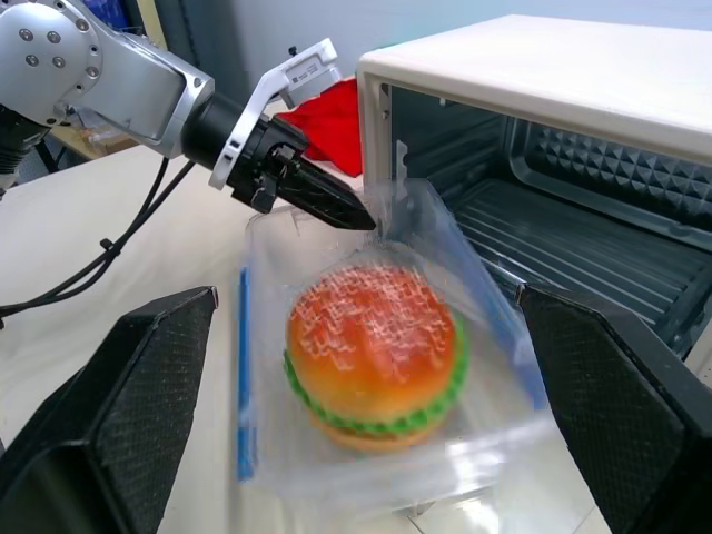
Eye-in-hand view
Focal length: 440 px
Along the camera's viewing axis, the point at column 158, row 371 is 0.07 meters out.
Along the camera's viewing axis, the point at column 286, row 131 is 0.28 meters out.
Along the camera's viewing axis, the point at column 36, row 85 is 0.23 meters out.
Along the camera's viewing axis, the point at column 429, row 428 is 0.22 meters out.
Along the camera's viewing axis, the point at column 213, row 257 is 0.43 meters out.
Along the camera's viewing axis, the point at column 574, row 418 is 0.08 meters out.
